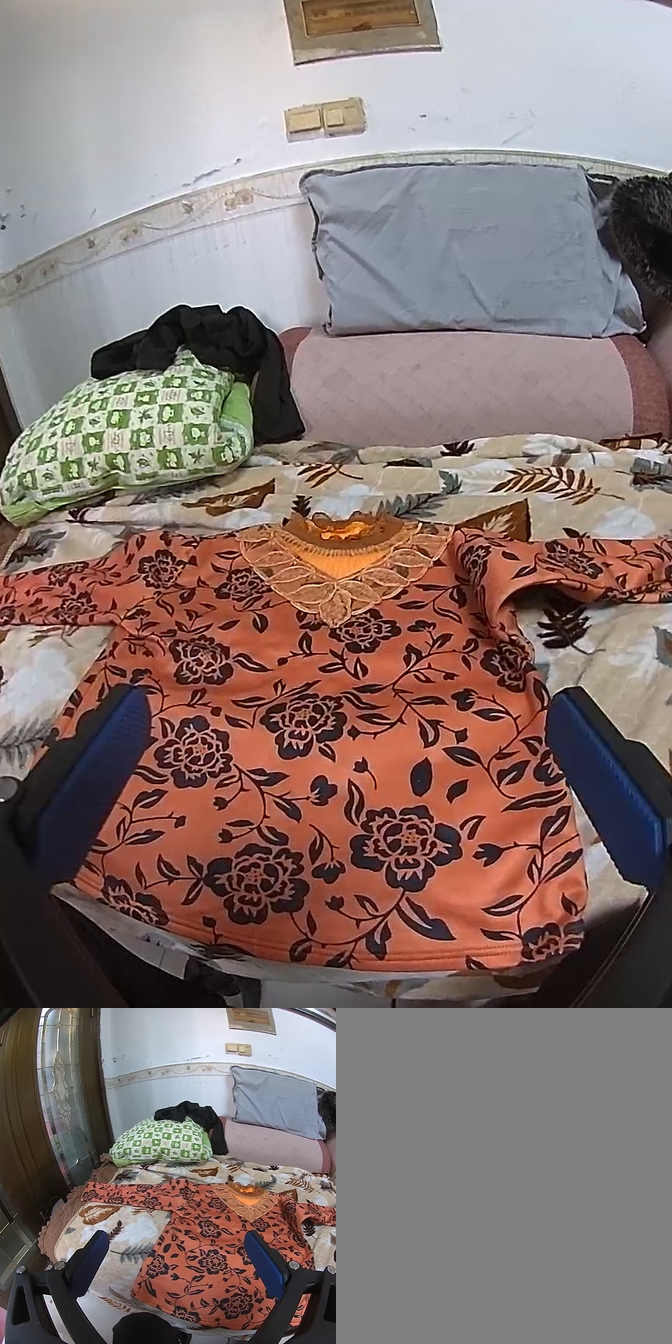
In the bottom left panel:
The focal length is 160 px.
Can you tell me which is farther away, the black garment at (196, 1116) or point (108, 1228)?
the black garment at (196, 1116)

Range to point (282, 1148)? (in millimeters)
approx. 686 millimeters

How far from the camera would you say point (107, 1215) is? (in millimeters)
approx. 527 millimeters

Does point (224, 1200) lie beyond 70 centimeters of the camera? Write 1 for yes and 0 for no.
0

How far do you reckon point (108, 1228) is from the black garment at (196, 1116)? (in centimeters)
approx. 70.6 centimeters

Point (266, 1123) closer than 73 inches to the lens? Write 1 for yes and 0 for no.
1

